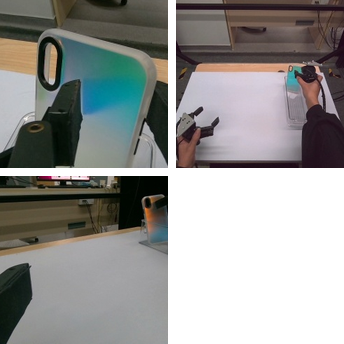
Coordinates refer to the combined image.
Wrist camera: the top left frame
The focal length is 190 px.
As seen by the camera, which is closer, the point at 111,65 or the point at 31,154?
the point at 31,154

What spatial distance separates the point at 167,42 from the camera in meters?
1.306

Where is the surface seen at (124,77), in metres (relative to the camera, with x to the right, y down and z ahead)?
(0.019, -0.003, 0.091)

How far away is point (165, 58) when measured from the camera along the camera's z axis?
3.961 ft

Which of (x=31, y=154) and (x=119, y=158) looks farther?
(x=119, y=158)

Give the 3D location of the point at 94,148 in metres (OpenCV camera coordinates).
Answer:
(0.007, 0.038, 0.115)

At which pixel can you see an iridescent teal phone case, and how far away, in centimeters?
(106, 87), 9.8 centimeters

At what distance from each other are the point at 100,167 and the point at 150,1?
186.1cm

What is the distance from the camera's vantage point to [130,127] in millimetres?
95

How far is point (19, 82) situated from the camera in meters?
0.277

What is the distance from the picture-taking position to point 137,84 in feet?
0.287

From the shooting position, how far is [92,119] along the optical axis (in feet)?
0.364

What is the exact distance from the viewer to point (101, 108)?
0.341 feet

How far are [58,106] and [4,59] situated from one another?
29.9 cm

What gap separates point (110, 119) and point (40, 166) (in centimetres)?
5.6

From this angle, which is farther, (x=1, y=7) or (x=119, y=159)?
(x=1, y=7)

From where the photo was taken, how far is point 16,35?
1.465 meters

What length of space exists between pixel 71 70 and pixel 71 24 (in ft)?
4.815
